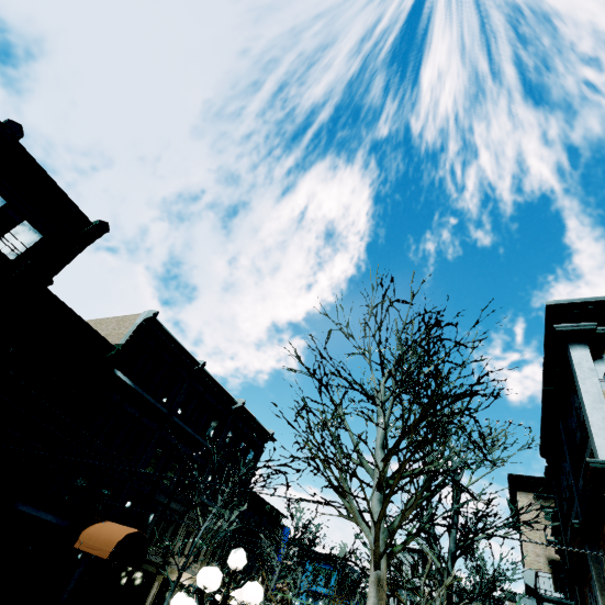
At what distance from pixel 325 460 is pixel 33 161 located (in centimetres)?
1833

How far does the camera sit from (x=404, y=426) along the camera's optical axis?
6287 mm

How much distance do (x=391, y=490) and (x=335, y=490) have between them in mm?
1702

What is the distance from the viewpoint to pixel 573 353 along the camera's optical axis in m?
6.80

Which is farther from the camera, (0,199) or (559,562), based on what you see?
(559,562)

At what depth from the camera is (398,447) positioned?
5.98 metres

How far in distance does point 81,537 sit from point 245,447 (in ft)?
44.6

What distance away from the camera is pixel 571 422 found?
8139 millimetres

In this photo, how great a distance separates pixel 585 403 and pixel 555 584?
2084 centimetres

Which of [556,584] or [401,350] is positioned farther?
[556,584]

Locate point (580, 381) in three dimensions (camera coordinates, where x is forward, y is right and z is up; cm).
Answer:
(637, 517, -149)

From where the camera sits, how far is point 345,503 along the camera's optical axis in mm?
6356

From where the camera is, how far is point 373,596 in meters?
5.01

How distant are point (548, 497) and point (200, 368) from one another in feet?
78.9

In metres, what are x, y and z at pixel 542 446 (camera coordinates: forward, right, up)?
(11.51, 8.12, -4.88)

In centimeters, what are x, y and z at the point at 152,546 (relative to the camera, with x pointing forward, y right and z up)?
(2010, -869, -1419)

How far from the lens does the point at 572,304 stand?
7.37m

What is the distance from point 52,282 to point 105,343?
382 centimetres

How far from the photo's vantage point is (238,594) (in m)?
4.50

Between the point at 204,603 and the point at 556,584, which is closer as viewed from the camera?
the point at 204,603

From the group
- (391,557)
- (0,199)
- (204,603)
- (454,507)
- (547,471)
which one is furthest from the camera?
(0,199)

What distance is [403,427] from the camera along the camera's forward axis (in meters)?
5.97

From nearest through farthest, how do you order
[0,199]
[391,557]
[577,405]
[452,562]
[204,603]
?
[204,603]
[391,557]
[577,405]
[452,562]
[0,199]
